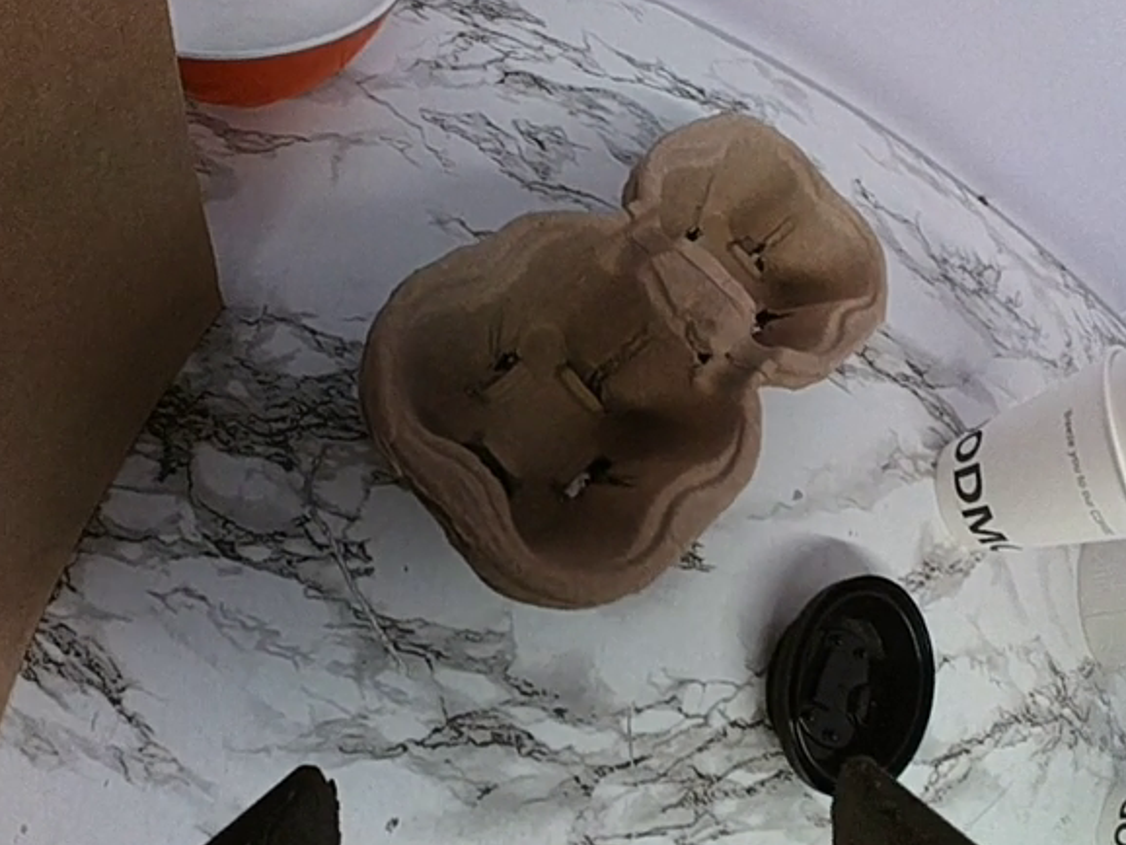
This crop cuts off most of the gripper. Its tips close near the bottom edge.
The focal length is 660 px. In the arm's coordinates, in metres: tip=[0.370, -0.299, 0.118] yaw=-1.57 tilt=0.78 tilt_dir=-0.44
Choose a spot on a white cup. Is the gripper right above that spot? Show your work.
White cup: at (1082, 464)
Spot straight below the gripper: (445, 719)
Error right in the picture ≈ 0.232 m
Error up in the picture ≈ 0.080 m
Picture right, in the arm's axes = (cos(yaw), sin(yaw)) = (cos(-1.57), sin(-1.57)) = (0.001, -1.000)
Picture up, in the arm's axes = (-sin(yaw), cos(yaw)) = (1.000, 0.001)
Move = error right × picture right + error up × picture up = 0.232 × (0.001, -1.000) + 0.080 × (1.000, 0.001) = (0.080, -0.232) m
Target = tip + move = (0.370, -0.299) + (0.080, -0.232) = (0.450, -0.531) m
Length of the move = √(0.080² + (-0.232)²) = 0.245 m
Lined up (within 0.02 m)? 0.245 ≥ 0.02, so no
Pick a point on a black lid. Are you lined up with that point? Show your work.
Black lid: at (852, 662)
Spot straight below the gripper: (445, 719)
Error right in the picture ≈ 0.165 m
Error up in the picture ≈ 0.010 m
Picture right, in the arm's axes = (cos(yaw), sin(yaw)) = (cos(-1.57), sin(-1.57)) = (0.001, -1.000)
Picture up, in the arm's axes = (-sin(yaw), cos(yaw)) = (1.000, 0.001)
Move = error right × picture right + error up × picture up = 0.165 × (0.001, -1.000) + 0.010 × (1.000, 0.001) = (0.010, -0.165) m
Target = tip + move = (0.370, -0.299) + (0.010, -0.165) = (0.380, -0.464) m
Length of the move = √(0.010² + (-0.165)²) = 0.165 m
Lined up (within 0.02 m)? 0.165 ≥ 0.02, so no
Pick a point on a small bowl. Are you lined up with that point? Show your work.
Small bowl: at (328, 22)
Spot straight below the gripper: (445, 719)
Error right in the picture ≈ -0.069 m
Error up in the picture ≈ 0.249 m
Picture right, in the arm's axes = (cos(yaw), sin(yaw)) = (cos(-1.57), sin(-1.57)) = (0.001, -1.000)
Picture up, in the arm's axes = (-sin(yaw), cos(yaw)) = (1.000, 0.001)
Move = error right × picture right + error up × picture up = -0.069 × (0.001, -1.000) + 0.249 × (1.000, 0.001) = (0.249, 0.069) m
Target = tip + move = (0.370, -0.299) + (0.249, 0.069) = (0.619, -0.230) m
Length of the move = √(0.249² + 0.069²) = 0.258 m
Lined up (within 0.02 m)? 0.258 ≥ 0.02, so no
